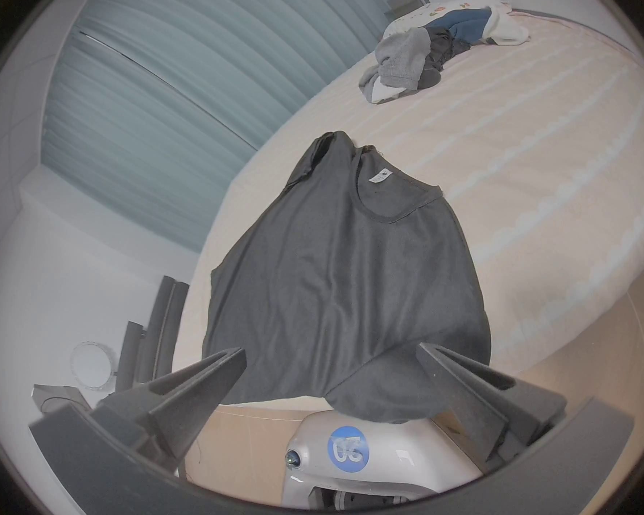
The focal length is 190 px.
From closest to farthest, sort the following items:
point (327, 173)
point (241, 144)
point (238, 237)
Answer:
point (327, 173)
point (238, 237)
point (241, 144)

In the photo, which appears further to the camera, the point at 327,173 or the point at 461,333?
the point at 327,173

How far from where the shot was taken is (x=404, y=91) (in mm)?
295

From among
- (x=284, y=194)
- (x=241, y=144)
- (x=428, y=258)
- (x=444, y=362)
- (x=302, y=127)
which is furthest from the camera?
(x=241, y=144)

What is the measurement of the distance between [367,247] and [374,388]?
0.499 feet

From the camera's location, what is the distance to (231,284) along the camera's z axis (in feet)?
1.479

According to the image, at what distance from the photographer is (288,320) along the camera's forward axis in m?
0.259

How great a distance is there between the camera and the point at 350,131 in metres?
0.391

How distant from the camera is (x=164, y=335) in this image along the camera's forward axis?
4.896 feet

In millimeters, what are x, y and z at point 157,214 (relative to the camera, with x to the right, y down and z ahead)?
(-1908, -492, 1721)

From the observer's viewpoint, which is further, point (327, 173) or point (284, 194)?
point (284, 194)

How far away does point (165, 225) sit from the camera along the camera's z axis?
1877mm

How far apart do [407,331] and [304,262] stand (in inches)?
7.18

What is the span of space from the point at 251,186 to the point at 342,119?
51.1 cm

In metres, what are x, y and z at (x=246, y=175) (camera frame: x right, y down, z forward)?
(-0.471, -0.504, 1.066)

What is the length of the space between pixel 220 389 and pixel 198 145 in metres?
1.918

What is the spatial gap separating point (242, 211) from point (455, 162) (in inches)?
27.84

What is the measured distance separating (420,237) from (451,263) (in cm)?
4.2

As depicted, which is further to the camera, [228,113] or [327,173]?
[228,113]

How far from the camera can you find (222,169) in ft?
5.011

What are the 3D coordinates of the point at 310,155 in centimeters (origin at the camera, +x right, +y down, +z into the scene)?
(-2.6, -22.4, 38.2)

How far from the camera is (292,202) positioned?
1.324 feet

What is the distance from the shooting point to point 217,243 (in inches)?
31.41
